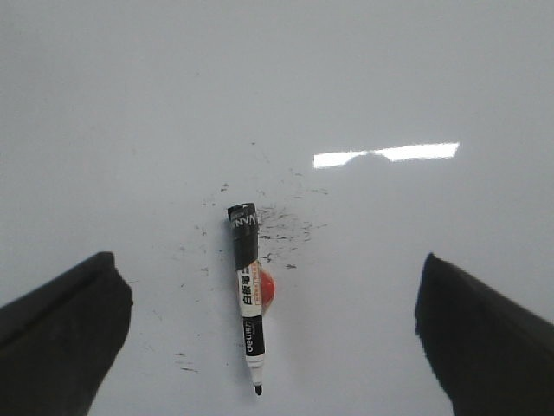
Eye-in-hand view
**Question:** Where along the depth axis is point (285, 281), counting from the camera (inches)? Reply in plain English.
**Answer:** Estimated at 13.4 in.

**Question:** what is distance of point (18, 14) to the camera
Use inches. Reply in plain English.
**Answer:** Somewhere near 13.4 in.

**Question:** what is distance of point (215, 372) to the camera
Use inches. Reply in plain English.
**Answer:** The depth is 13.5 in.

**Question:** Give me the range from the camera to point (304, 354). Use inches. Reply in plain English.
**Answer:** Point (304, 354) sits about 13.7 in away.

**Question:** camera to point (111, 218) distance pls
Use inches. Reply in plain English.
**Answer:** The depth is 13.4 in.

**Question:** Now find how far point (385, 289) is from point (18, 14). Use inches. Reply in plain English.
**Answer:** They're about 14.4 in apart.

